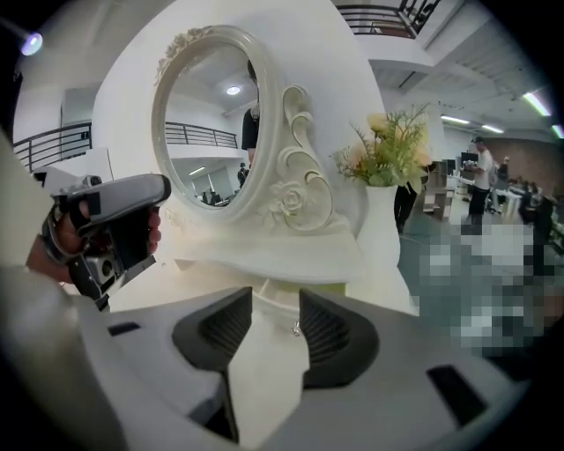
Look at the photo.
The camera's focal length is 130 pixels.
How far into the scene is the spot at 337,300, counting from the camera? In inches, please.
3.0 inches.

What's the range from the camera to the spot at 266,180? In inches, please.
11.1 inches.

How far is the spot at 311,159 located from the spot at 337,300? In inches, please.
9.6 inches.

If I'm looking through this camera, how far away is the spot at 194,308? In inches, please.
2.5 inches.

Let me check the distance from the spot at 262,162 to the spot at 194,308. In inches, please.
10.7 inches.

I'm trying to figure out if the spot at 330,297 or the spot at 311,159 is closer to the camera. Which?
The spot at 330,297.

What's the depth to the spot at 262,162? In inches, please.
10.5 inches.

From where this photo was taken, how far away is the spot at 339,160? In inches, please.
9.4 inches.

